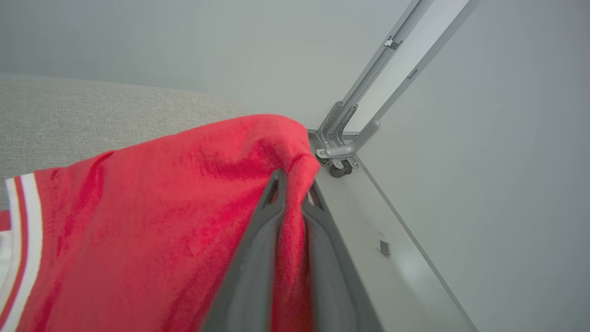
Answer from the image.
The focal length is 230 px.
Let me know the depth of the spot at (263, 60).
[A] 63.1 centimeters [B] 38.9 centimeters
[A]

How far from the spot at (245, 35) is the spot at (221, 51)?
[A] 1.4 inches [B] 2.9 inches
[B]

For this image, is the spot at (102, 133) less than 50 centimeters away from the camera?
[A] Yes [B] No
[A]

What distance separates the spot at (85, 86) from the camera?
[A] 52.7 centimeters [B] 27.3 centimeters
[B]

